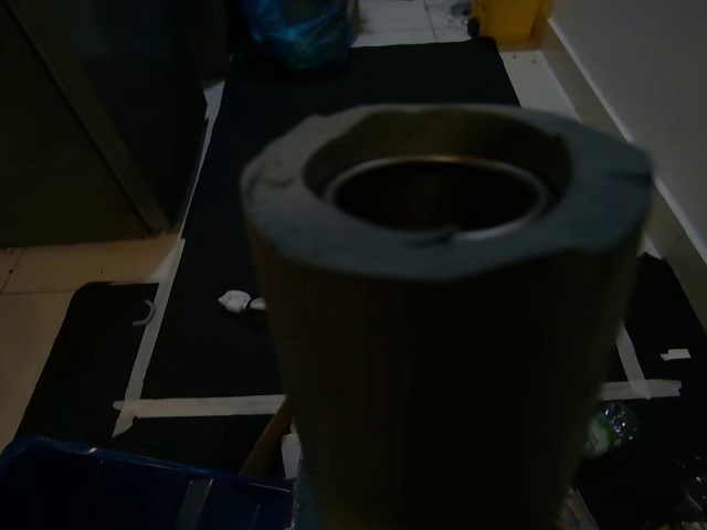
**Question:** Depth reading at the hollow grey tube near (447,320) (mm)?
**Answer:** Maybe 61mm.

**Question:** I'm checking: the spot at pixel (11,381) further than 2000mm from the camera? (Y/N)
**Answer:** N.

**Question:** depth of the spot at pixel (191,212)
(in mm)
**Answer:** That's 1114mm.

**Question:** Find the depth of the spot at pixel (625,131). (in mm)
**Answer:** The depth is 1110mm.

**Question:** Depth reading at the spot at pixel (492,244) (mm)?
**Answer:** Depth: 61mm.

